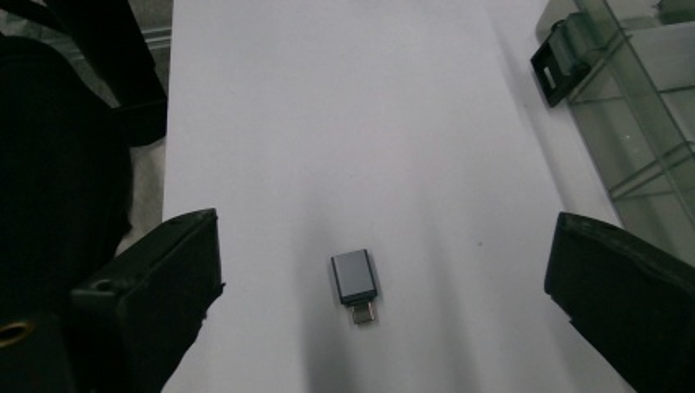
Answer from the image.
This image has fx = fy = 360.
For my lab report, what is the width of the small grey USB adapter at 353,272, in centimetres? Maybe 1.4 cm.
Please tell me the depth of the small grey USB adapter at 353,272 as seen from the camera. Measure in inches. Roughly 5.3 in from the viewpoint.
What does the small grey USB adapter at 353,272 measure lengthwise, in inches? Somewhere around 1.0 in.
